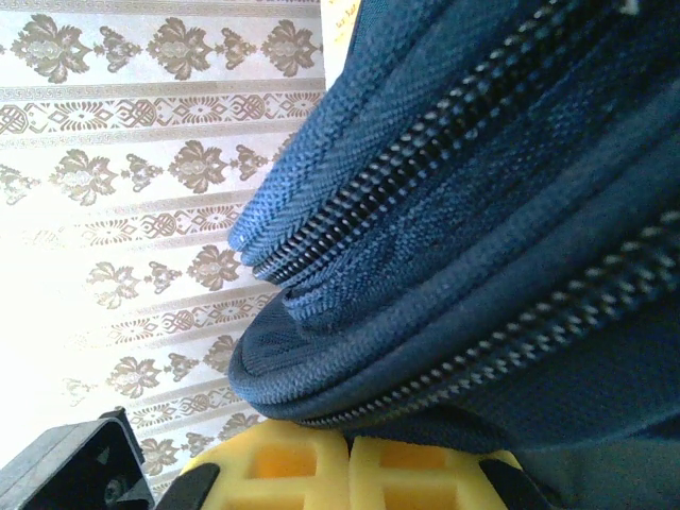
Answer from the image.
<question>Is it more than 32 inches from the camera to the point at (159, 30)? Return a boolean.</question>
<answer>False</answer>
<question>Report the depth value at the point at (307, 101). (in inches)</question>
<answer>22.5</answer>
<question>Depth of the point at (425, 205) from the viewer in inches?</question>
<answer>2.4</answer>
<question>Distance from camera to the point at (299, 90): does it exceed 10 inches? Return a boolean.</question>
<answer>True</answer>
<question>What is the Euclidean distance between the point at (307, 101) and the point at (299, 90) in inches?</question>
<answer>0.7</answer>
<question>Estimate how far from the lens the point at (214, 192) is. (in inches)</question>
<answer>22.0</answer>
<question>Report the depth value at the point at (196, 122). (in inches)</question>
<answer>20.7</answer>
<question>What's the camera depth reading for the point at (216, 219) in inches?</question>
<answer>22.4</answer>
